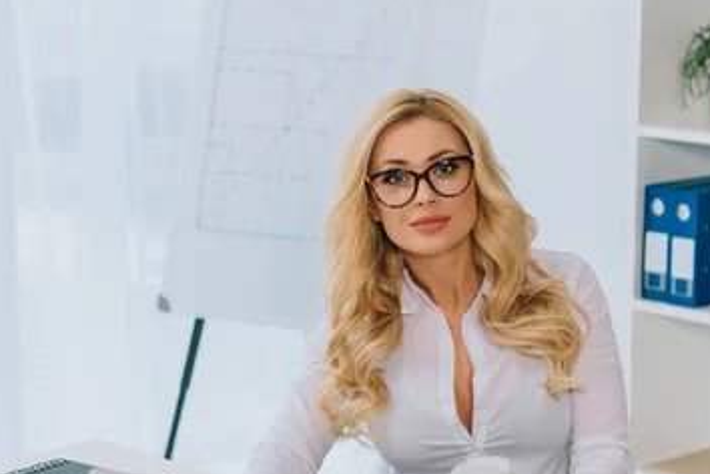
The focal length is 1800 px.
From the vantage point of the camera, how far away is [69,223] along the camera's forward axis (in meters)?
4.46

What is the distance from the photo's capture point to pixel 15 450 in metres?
4.36

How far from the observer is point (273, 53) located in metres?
3.91

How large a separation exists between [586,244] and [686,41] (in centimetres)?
91

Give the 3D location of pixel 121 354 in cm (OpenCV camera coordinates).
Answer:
(-60, 30, 463)

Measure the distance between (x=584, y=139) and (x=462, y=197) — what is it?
189cm

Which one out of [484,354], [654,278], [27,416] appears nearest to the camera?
[484,354]

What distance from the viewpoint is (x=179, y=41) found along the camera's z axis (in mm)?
4670

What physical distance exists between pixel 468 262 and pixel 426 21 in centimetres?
116

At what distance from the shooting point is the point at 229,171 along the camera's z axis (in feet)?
12.9

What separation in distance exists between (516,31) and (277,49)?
866 millimetres

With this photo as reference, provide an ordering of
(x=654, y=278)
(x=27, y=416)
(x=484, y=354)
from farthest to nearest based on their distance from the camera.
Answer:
(x=27, y=416), (x=654, y=278), (x=484, y=354)

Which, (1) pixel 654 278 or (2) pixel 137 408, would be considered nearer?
(1) pixel 654 278

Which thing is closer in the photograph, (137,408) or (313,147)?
(313,147)

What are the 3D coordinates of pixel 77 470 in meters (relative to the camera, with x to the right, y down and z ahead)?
(-0.40, 0.34, 2.60)

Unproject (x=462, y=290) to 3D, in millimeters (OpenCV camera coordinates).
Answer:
(160, 79, 2679)

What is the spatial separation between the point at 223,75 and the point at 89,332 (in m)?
0.92

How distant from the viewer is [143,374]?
4683 millimetres

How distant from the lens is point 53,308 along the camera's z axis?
4452 mm

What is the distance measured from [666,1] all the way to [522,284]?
1176 millimetres

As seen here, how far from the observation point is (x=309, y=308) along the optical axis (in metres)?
3.87

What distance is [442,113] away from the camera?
8.61 ft

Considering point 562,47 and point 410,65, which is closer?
point 410,65
